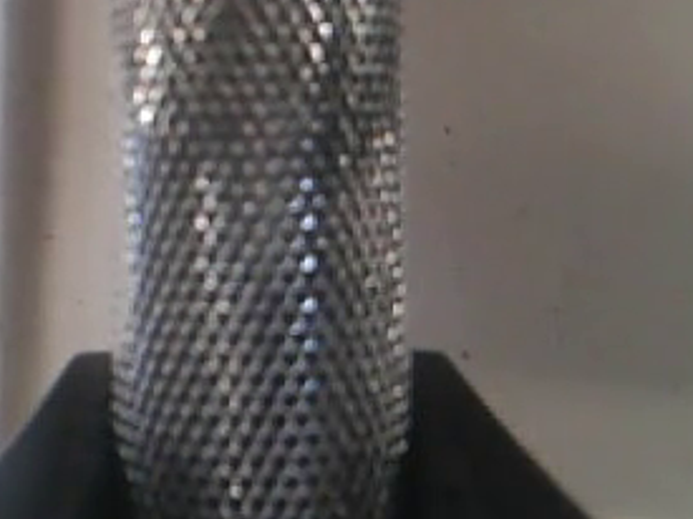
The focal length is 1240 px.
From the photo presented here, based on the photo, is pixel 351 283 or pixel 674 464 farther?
pixel 674 464

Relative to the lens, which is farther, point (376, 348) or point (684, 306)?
point (684, 306)

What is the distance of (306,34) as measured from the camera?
0.086m

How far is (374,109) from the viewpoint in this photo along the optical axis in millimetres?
91

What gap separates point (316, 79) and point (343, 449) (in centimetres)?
2.8

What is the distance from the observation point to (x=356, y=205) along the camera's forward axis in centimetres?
9.1

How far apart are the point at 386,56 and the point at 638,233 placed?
0.212 ft

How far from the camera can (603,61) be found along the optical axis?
0.147 metres

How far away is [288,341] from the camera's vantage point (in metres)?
0.091

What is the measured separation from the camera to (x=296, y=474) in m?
0.093

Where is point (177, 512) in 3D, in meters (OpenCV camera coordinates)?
(-0.013, 0.019, 0.094)

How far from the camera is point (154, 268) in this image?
9.1 cm

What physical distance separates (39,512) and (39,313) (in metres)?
0.087

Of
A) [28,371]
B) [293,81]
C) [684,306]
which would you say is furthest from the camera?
[28,371]

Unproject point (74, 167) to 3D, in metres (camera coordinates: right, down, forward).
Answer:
(-0.037, -0.012, 0.169)

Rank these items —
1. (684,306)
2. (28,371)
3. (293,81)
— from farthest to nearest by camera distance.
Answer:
1. (28,371)
2. (684,306)
3. (293,81)

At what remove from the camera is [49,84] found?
16.9 cm

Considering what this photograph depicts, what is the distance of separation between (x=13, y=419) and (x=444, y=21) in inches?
3.16

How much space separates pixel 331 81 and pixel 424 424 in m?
0.030

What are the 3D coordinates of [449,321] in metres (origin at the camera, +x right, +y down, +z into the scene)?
(0.012, 0.007, 0.154)

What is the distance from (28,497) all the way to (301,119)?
0.033 metres

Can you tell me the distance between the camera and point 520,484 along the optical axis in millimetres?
93
